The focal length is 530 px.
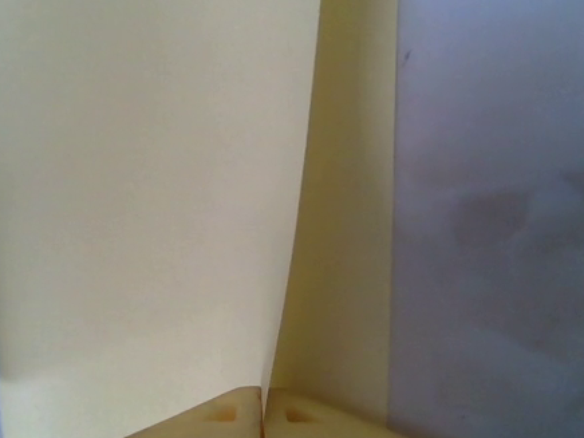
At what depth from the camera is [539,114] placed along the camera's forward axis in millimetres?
63

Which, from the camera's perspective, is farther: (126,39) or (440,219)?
(126,39)

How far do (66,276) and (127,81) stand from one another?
0.196 ft

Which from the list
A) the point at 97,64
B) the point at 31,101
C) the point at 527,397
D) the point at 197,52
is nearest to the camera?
the point at 527,397

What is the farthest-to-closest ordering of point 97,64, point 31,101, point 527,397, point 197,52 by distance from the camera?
point 31,101
point 97,64
point 197,52
point 527,397

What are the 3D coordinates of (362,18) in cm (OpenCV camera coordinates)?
(1.0, -2.8, 7.4)

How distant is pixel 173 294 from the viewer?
0.11 m

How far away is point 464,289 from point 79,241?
0.10 m

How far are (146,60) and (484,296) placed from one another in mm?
78

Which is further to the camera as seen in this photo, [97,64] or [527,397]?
[97,64]

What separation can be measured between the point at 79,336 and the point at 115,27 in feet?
0.27

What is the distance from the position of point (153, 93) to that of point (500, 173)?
70 mm

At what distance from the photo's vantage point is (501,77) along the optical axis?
0.213 feet

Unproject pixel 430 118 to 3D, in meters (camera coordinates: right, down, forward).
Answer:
(0.018, -0.013, 0.071)

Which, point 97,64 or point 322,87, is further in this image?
point 97,64

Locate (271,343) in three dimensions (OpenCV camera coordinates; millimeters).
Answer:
(-4, 22, 95)

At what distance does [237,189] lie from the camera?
0.10 m

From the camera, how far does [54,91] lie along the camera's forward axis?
131mm

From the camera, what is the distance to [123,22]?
109 mm

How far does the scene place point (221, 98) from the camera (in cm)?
9.4

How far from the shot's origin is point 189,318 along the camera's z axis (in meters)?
0.11

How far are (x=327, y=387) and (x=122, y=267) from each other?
60 mm

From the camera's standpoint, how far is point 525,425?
7.0cm
